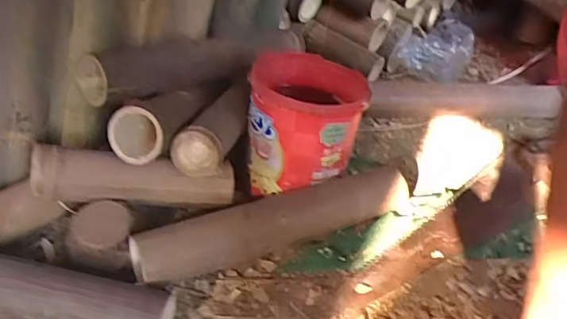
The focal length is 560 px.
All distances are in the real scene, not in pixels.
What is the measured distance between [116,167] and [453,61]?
2.055 feet

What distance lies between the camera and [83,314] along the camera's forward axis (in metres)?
0.487

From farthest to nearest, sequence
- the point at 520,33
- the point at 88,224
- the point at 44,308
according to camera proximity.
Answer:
the point at 520,33 → the point at 88,224 → the point at 44,308

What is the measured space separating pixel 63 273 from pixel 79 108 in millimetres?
211

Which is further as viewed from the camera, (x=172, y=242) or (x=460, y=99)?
(x=460, y=99)

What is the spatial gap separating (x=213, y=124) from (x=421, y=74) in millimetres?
484

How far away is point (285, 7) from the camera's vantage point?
904 mm

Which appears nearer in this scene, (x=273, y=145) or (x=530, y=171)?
(x=273, y=145)

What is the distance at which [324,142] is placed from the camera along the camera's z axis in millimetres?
631

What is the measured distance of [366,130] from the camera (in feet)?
2.813

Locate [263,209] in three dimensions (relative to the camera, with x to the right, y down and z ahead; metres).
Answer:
(-0.022, 0.053, 0.592)

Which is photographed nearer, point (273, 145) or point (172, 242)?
point (172, 242)

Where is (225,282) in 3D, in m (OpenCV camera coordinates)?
(-0.062, 0.131, 0.590)

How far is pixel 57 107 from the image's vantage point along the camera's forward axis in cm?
63.1

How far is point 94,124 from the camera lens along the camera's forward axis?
66.2cm

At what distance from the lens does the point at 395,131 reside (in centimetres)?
87.8

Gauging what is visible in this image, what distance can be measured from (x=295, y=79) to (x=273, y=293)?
0.276m

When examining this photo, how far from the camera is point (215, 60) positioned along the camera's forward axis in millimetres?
750

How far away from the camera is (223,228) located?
56.5cm

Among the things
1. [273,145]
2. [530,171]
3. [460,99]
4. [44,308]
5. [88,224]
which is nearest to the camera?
[44,308]

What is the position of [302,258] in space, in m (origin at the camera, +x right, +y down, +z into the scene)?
(0.021, 0.108, 0.607)

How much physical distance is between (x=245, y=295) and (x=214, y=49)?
0.335m

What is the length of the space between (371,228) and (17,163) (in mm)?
406
